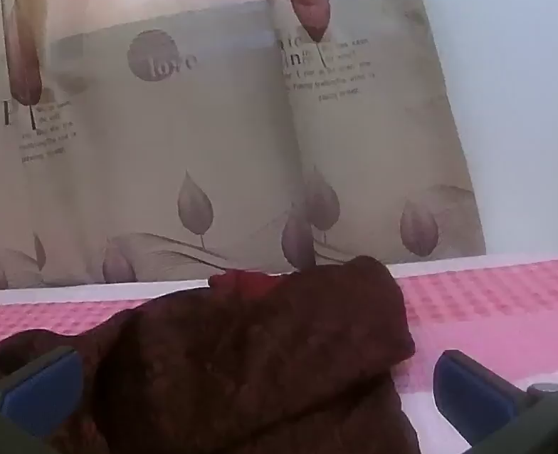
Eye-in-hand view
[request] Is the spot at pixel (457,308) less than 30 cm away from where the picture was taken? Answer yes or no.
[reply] No.
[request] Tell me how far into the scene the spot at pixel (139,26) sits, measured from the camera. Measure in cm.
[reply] 72 cm.
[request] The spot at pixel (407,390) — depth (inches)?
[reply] 17 in.
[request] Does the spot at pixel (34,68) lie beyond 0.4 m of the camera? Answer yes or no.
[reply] Yes.
